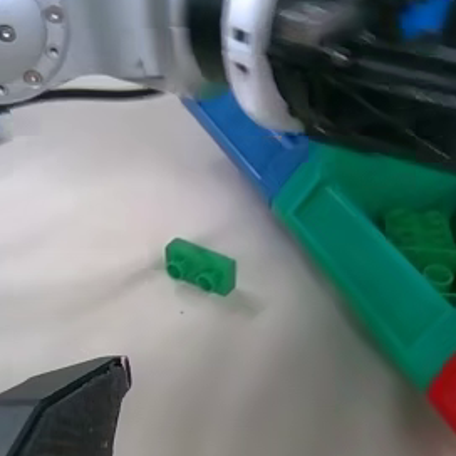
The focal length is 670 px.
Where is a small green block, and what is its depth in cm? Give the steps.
Position in the image: (195, 265)
Edge pixels: (166, 255), (235, 280)
Size in the image = √((235 - 166)² + (280 - 255)²) = 73 px
Real size ≈ 3.3 cm
Depth = focal length × real size / size in the image = 670 × 3.3 / 73 = 30.3 cm
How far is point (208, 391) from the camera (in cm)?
25.4
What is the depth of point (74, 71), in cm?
22.9
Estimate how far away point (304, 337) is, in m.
0.280
